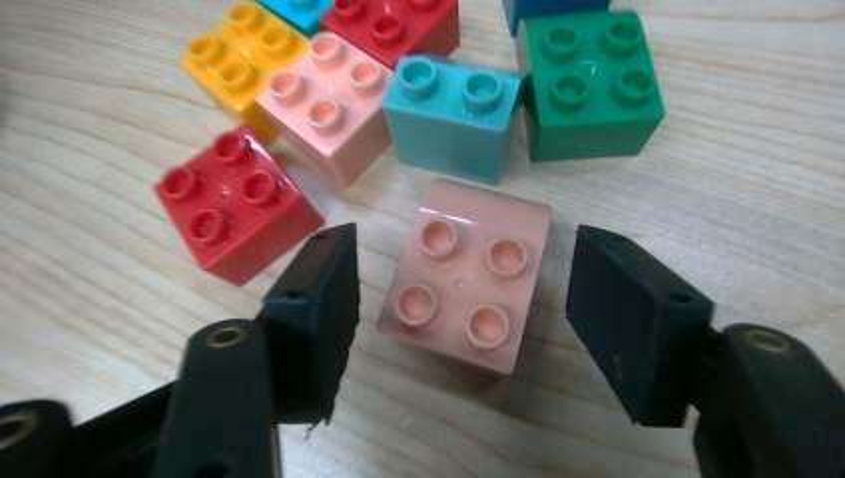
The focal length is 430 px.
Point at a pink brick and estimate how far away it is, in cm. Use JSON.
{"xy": [465, 273], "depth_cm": 9.1}
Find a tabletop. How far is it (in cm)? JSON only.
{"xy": [90, 259], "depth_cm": 13.4}
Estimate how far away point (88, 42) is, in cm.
16.7
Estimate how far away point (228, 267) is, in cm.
11.5
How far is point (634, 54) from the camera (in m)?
0.12
